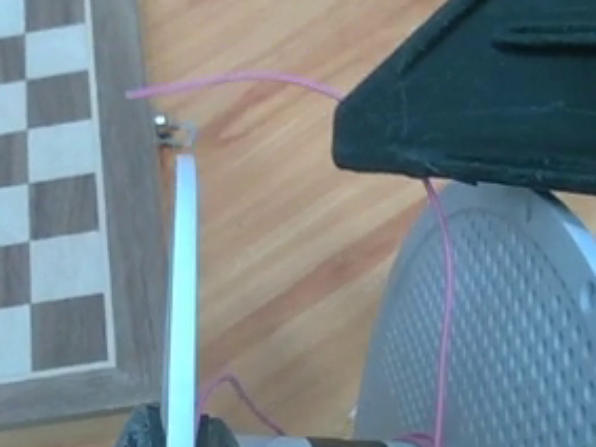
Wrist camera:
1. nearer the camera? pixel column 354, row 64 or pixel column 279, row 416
Pixel column 279, row 416 is nearer.
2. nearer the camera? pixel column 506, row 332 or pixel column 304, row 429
Pixel column 506, row 332 is nearer.
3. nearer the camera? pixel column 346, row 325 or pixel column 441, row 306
Pixel column 441, row 306 is nearer.
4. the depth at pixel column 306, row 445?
Somewhere near 18.6 cm.
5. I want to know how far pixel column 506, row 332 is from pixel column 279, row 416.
Roughly 19.3 cm in a straight line.
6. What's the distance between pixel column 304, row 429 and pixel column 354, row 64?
The distance is about 18.9 cm.
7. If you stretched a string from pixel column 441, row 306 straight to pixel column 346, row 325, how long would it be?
That's roughly 17.3 cm.
